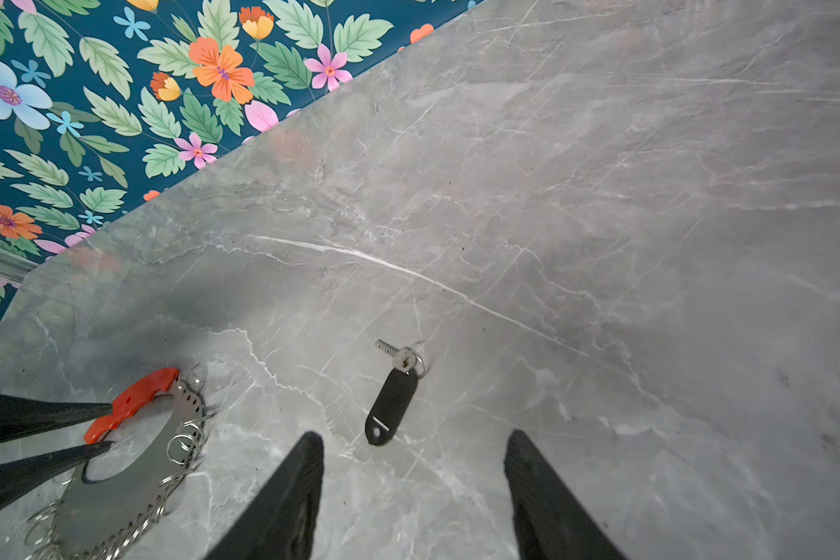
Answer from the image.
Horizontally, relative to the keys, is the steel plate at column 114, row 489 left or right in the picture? left
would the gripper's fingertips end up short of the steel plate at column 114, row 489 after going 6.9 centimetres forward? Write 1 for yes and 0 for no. 1
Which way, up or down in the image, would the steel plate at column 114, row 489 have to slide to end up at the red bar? up
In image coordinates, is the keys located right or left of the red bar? right
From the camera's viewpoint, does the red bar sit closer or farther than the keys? farther
